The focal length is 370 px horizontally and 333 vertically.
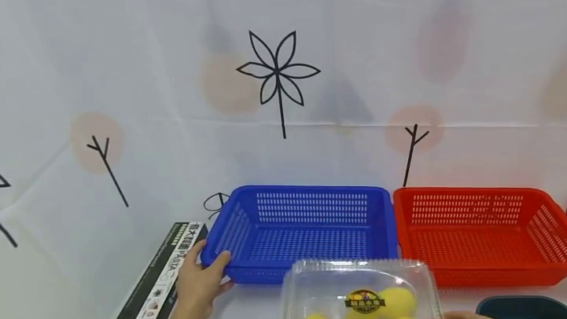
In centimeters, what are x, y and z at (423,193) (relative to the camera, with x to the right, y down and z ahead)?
(30.9, 8.0, 78.7)

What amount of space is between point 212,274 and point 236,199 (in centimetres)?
25.2

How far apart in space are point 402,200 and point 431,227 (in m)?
0.117

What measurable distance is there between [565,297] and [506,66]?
476 millimetres

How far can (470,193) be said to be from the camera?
765mm

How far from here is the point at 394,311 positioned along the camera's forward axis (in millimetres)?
506

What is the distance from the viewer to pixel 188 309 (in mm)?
519

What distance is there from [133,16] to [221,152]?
0.286m

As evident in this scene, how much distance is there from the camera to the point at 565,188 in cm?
70.2

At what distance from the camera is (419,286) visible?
46.8 cm

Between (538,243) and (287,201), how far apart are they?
0.564 meters

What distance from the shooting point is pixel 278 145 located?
78.3cm

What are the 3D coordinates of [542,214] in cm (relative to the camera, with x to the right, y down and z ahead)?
(54.7, 12.3, 69.3)

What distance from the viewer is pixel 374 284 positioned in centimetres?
57.3

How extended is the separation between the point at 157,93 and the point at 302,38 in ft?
0.955

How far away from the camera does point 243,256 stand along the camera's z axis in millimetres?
769

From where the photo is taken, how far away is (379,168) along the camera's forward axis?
77.1cm

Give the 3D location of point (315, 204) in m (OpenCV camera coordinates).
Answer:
(0.072, 0.115, 0.847)
